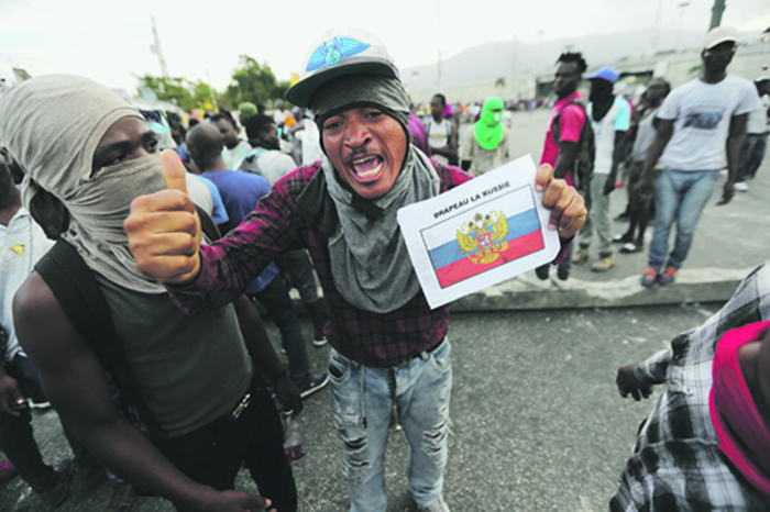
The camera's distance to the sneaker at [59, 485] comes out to 66.0 in.
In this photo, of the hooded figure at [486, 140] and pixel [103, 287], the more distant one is the hooded figure at [486, 140].
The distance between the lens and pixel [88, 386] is 34.2 in.
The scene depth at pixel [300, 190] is 42.9 in.
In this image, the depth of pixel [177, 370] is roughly 38.7 in.
